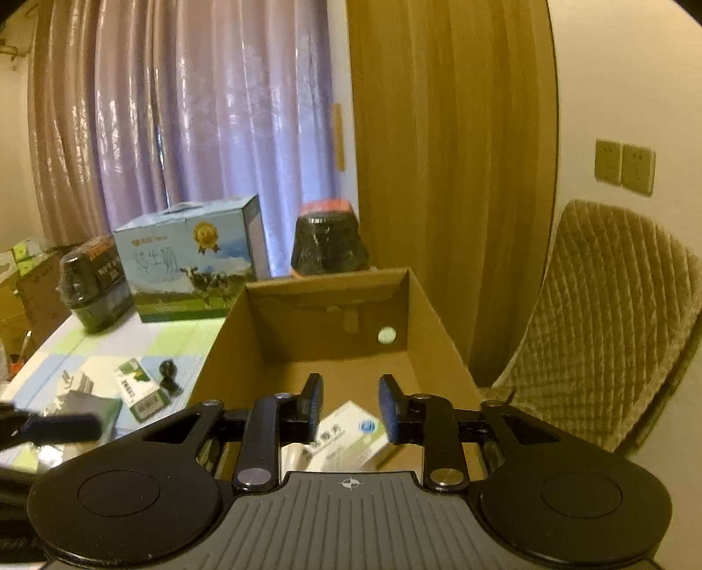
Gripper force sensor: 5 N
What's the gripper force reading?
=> 5 N
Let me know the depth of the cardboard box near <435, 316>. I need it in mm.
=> 305 mm.
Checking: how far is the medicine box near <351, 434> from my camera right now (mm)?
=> 314 mm.
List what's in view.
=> An open cardboard box with a small white box inside, a blue and green carton, dark containers, a table with a checked cloth, curtains, a wooden door, a quilted chair, wall sockets and a black gripper.
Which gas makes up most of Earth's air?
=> Nitrogen
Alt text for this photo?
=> A black gripper in front of an open cardboard box in a curtained room.
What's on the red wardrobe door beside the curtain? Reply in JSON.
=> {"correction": "The door beside the curtain is brown and wood-like, not red.", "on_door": "a vertical handle near its left edge"}
